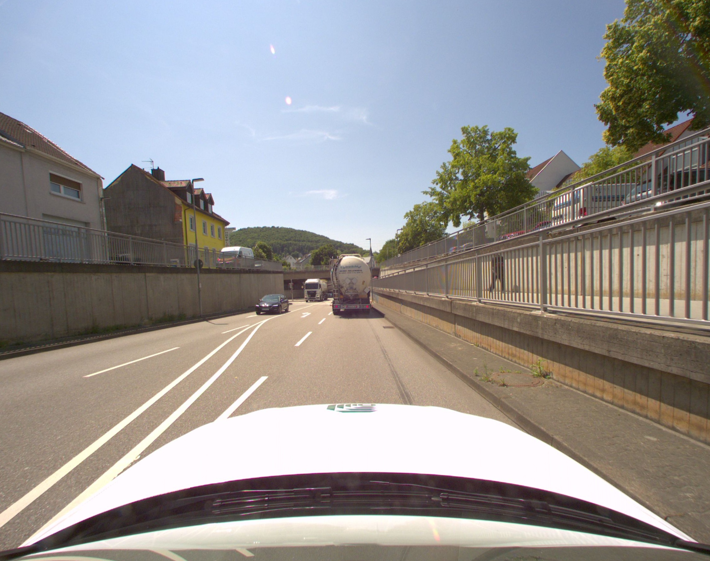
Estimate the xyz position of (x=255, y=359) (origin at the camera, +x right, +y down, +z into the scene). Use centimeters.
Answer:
(-229, 180, 681)

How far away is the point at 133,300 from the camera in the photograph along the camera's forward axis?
1299 cm

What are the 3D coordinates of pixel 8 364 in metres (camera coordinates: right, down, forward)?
(-7.86, 1.89, 6.54)

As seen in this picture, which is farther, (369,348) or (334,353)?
(369,348)

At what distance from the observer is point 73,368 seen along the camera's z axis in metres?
6.18

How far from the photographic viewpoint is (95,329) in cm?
1085

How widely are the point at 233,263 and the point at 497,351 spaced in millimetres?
22940

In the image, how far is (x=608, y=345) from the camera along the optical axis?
3.42m

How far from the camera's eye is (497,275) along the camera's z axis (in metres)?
6.34

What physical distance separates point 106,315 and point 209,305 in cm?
849

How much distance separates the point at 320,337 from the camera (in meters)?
10.1

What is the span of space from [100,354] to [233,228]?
38.1 meters

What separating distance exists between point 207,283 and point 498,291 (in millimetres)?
18690

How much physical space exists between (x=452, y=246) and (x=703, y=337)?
17.7 meters

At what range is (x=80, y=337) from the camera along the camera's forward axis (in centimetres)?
1011

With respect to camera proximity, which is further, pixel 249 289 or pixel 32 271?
pixel 249 289

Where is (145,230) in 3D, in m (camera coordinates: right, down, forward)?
(-22.14, -5.24, 31.40)

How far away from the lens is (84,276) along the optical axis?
10.7 metres

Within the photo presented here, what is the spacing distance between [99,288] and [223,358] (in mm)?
8148

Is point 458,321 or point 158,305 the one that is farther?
point 158,305

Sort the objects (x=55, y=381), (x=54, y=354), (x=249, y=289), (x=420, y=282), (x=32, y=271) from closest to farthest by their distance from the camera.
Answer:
(x=55, y=381)
(x=54, y=354)
(x=32, y=271)
(x=420, y=282)
(x=249, y=289)

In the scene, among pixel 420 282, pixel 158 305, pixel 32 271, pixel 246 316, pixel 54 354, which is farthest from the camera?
pixel 246 316

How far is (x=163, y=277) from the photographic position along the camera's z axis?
1525 cm
